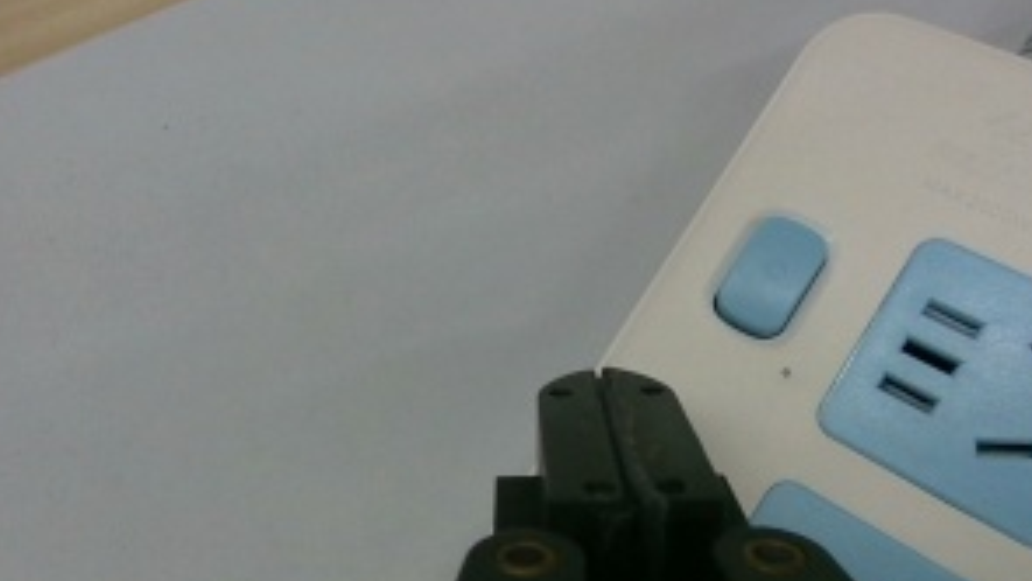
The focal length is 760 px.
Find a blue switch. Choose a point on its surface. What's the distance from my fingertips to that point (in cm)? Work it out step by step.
Where the fingertips would meet: at (603, 432), depth ≈ 11.4 cm
Blue switch: at (767, 274), depth ≈ 11.2 cm
Ahead = object depth − fingertip depth = 11.2 − 11.4 = -0.2 cm
Right of the fingertips ≈ 2.4 cm
Down from the fingertips ≈ -2.3 cm
Distance = √(ahead² + right² + down²) = √((-0.2)² + 2.4² + (-2.3)²) = 3.3 cm
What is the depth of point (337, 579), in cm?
14.9
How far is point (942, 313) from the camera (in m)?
0.107
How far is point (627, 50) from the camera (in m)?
0.166
